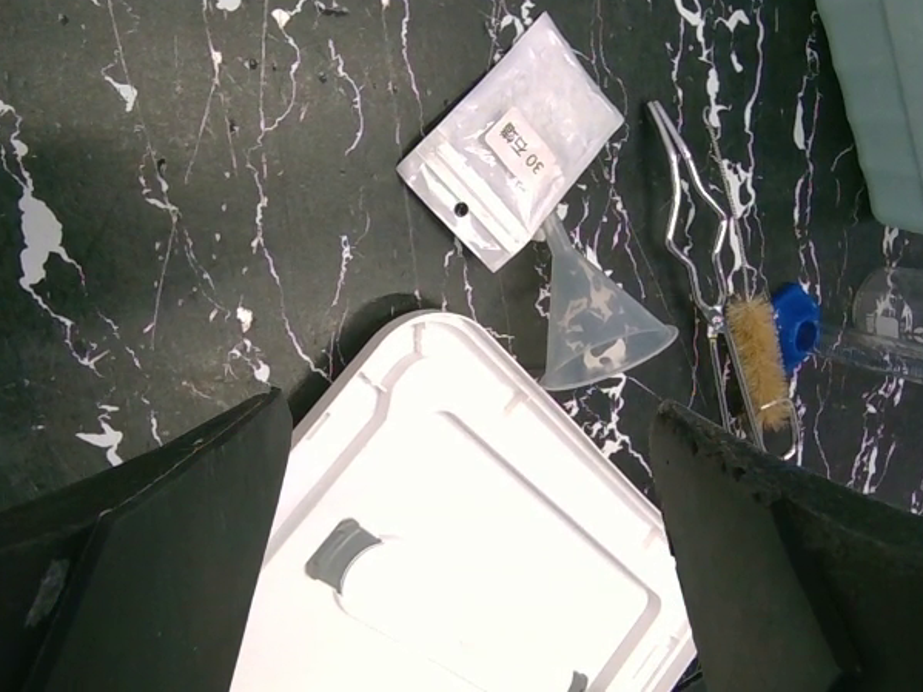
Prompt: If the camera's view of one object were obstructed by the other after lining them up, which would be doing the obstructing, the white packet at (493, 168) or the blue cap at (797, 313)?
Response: the white packet

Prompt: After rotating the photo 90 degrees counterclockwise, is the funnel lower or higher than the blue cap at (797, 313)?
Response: lower

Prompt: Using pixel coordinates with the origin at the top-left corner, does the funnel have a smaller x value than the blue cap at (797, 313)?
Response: yes

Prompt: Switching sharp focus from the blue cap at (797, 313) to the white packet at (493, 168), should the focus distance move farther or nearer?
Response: nearer

